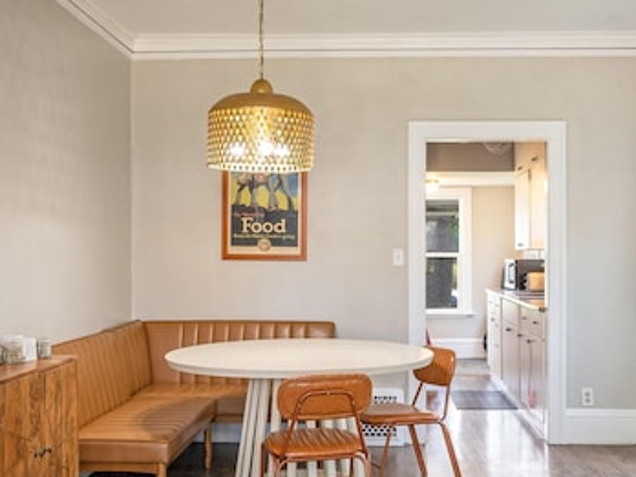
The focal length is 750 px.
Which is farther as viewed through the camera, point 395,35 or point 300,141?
point 395,35

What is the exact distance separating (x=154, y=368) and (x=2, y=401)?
237cm

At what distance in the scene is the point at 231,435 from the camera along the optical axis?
4.90 metres

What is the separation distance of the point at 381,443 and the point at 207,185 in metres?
2.00

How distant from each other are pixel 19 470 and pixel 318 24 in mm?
3054

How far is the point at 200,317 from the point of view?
16.4 feet

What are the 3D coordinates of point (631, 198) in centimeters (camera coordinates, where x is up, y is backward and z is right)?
(26, -464, 201)

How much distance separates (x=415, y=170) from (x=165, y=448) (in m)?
2.38

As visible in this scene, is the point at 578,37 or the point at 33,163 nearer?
the point at 33,163

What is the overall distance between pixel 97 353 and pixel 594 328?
2985mm

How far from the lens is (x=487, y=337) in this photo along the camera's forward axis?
26.8 ft

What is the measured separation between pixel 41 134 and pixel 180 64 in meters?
1.43

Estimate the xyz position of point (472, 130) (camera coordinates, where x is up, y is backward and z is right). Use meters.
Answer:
(0.70, -4.76, 1.00)

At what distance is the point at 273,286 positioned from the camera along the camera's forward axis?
495cm

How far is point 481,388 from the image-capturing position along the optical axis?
6.69 meters

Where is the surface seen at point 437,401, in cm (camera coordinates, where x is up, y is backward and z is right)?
(-135, -612, 99)

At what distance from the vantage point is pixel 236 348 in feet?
13.1

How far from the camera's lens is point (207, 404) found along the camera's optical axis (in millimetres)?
4113

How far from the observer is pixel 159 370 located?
4784 mm

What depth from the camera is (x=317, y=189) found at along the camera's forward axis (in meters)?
4.91

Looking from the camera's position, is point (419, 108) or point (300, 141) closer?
point (300, 141)
